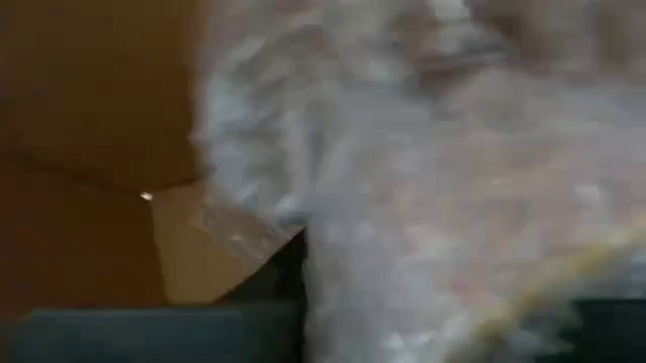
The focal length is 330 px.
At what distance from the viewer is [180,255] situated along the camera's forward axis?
0.237 m

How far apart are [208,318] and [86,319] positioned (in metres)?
0.012

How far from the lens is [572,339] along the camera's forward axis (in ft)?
0.115

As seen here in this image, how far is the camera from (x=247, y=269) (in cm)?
22.7

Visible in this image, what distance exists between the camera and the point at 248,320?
0.110 feet

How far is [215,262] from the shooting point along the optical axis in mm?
234

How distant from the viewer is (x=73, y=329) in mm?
33

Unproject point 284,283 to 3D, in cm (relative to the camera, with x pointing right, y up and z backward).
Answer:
(-0.8, -2.0, -6.4)

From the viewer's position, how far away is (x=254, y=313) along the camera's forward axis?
34 millimetres

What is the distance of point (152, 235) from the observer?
24.0 cm

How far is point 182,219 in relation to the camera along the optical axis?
242mm

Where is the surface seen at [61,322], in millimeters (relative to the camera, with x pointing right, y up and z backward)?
(-27, -14, -33)

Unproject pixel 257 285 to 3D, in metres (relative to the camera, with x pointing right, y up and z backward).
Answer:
(-0.013, -0.020, -0.063)

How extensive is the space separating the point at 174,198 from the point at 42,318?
8.97 inches
